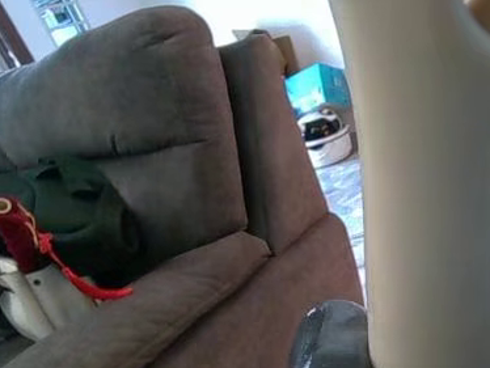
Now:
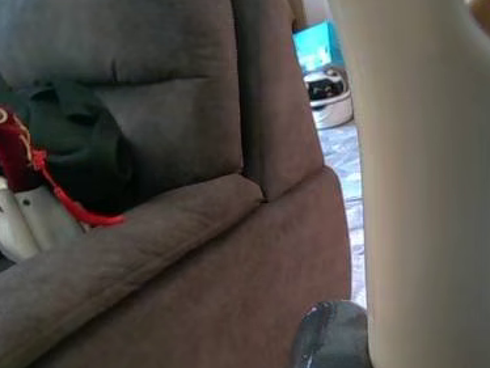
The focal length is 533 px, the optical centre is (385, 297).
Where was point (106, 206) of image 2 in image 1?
[115, 278]
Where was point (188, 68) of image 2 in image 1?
[184, 135]
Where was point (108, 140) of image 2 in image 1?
[112, 214]
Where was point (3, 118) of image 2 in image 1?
[7, 208]
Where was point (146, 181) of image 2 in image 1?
[152, 249]
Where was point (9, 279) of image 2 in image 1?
[23, 365]
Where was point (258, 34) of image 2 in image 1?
[251, 93]
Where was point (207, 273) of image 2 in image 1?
[221, 335]
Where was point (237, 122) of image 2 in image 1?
[238, 181]
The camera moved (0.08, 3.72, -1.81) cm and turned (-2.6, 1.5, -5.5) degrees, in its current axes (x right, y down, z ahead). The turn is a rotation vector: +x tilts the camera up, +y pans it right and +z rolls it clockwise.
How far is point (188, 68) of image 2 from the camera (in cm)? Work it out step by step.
Same point in image 1: (184, 135)
Lens distortion: small
Corrected for the turn = (184, 135) rotated by (2.6, -1.5, 5.5) degrees = (183, 87)
Parallax in y = 87 - 68 = 19 px
Pixels from centre = 87 - 297 = -210 px
Depth = (focal length * move down - pixels from centre * move ahead) / parallax = (533 * 3.72 - (-210) * (-1.81)) / 19 = (1982.76 - 380.1) / 19 = 1602.66 / 19 = 84.4 cm
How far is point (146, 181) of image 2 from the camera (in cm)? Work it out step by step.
Same point in image 1: (152, 249)
Lens distortion: small
Corrected for the turn = (152, 249) rotated by (2.6, -1.5, 5.5) degrees = (141, 201)
Parallax in y = 201 - 181 = 20 px
Pixels from centre = 201 - 297 = -96 px
Depth = (focal length * move down - pixels from centre * move ahead) / parallax = (533 * 3.72 - (-96) * (-1.81)) / 20 = (1982.76 - 173.76) / 20 = 1809 / 20 = 90.5 cm
